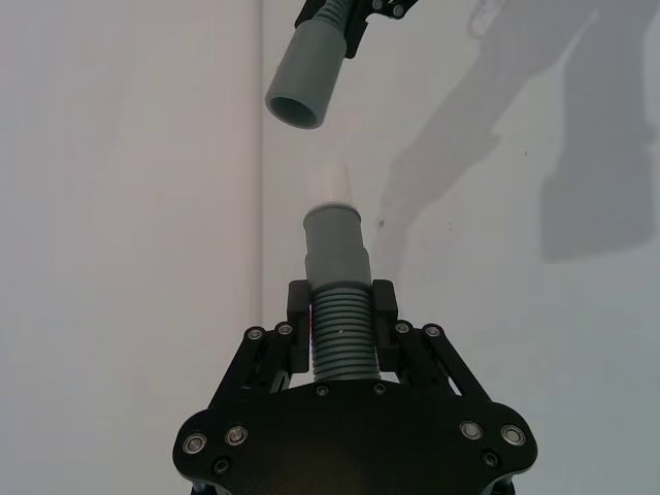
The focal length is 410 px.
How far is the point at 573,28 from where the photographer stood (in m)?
0.264

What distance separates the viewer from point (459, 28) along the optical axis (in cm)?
31.7

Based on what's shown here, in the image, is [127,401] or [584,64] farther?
[127,401]

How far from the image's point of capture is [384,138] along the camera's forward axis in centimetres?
34.4

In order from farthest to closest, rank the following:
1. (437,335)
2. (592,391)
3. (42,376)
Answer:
(42,376) → (592,391) → (437,335)

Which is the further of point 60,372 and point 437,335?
point 60,372

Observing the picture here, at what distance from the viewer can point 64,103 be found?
0.389 m

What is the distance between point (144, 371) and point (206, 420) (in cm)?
30.7

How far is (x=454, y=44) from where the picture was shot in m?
0.317

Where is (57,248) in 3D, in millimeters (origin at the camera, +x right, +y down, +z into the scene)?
(-236, -1, 349)

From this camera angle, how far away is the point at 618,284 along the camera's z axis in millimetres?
209

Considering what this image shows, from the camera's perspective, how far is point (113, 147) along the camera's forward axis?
1.347ft

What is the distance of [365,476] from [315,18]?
0.170m

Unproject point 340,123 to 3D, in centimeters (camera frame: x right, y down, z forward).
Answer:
(1.1, -12.0, 38.7)

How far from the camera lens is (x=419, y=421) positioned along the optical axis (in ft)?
0.324

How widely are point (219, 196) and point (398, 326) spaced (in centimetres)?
35.5

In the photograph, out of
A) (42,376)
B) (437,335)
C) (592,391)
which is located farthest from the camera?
(42,376)

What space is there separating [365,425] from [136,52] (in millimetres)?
483

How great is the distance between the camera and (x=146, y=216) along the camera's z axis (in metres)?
0.413

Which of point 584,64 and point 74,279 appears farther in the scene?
point 74,279

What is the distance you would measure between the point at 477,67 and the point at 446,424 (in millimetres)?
282

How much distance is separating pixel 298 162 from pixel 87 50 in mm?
249

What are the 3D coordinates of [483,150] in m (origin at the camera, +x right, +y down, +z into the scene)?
(0.107, -0.069, 0.282)
